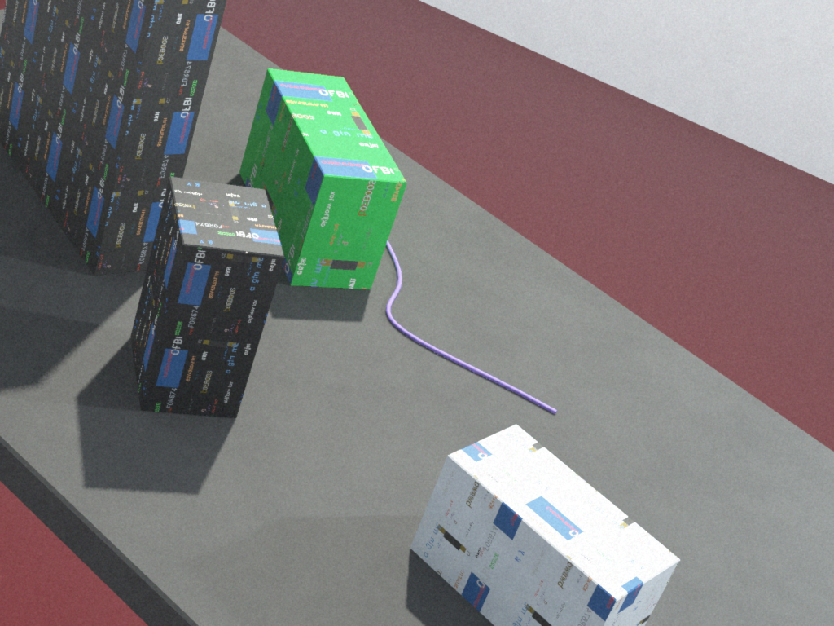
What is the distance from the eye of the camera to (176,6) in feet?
3.106

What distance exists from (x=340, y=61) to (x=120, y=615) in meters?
1.995

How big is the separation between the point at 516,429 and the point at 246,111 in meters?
0.524

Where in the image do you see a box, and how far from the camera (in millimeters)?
(537, 540), 841 millimeters

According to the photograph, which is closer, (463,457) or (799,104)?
(463,457)

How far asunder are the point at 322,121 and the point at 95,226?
19.8 centimetres

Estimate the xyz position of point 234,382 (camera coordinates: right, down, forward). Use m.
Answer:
(-0.116, 0.044, 0.948)

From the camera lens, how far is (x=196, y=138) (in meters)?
1.254

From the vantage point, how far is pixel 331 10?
3.964 meters

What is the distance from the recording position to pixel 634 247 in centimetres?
336.9

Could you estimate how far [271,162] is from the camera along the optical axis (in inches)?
45.69

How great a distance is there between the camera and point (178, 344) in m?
0.919

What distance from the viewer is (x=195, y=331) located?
0.916 metres

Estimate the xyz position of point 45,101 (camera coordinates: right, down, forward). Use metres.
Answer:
(-0.270, -0.154, 1.081)

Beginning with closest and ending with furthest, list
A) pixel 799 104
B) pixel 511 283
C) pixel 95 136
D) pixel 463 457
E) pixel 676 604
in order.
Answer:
pixel 463 457 → pixel 676 604 → pixel 95 136 → pixel 511 283 → pixel 799 104

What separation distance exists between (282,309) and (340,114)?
0.552 ft

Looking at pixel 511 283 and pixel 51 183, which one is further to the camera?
pixel 511 283

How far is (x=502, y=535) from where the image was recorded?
33.79 inches
